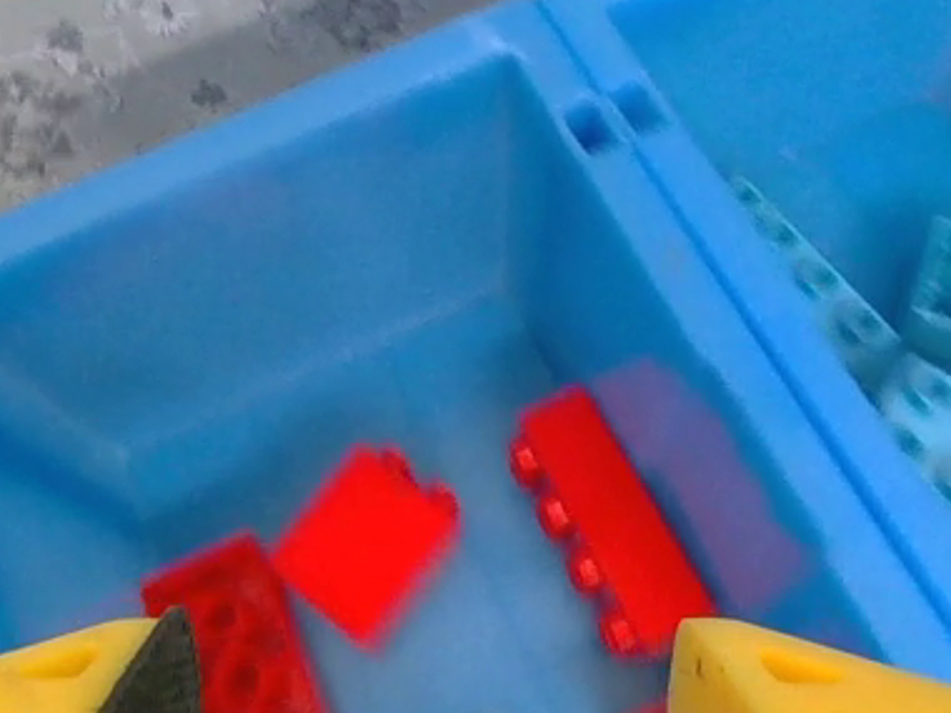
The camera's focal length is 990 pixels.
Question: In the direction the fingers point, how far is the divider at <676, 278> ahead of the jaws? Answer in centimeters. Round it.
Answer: 10

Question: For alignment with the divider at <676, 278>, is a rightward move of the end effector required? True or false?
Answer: true

